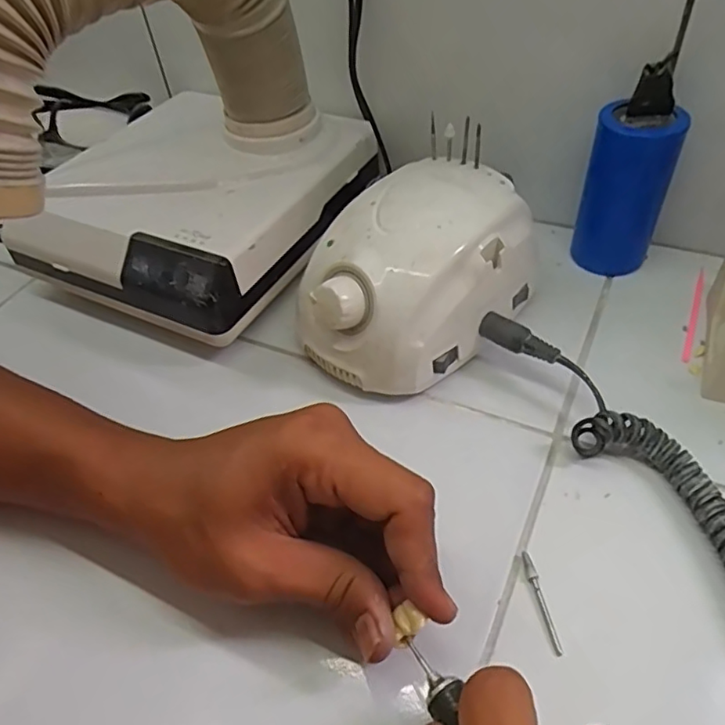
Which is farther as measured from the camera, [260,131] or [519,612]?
[260,131]

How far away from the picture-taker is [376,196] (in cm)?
34.4

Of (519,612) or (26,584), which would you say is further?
(26,584)

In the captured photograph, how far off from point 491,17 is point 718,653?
1.482ft

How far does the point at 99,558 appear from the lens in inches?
11.11

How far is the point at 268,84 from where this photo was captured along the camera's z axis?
1.186 ft

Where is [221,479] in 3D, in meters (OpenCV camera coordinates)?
(-0.055, 0.046, 0.230)

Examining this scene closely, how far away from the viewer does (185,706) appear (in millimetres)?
245

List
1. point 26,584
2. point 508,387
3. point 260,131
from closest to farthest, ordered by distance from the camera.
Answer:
point 26,584, point 508,387, point 260,131

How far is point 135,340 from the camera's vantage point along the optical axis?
388mm

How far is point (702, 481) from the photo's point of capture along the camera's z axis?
0.272 m

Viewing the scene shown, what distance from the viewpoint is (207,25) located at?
32.2 centimetres

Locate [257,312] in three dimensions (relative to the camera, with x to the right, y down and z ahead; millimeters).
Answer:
(-67, -32, 373)

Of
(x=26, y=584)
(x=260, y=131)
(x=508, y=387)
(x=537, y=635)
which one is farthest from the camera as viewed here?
(x=260, y=131)

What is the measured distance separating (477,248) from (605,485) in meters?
0.139

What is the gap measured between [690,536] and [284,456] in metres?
0.193

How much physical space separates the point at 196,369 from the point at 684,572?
288mm

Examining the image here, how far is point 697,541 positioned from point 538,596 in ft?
0.264

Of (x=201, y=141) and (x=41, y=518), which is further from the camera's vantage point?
(x=201, y=141)

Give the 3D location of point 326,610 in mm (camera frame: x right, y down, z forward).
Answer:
(-14, 100, 235)

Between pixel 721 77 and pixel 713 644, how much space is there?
30.9 cm

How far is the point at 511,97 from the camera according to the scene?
514 millimetres

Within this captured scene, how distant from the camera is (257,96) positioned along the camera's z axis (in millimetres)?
364
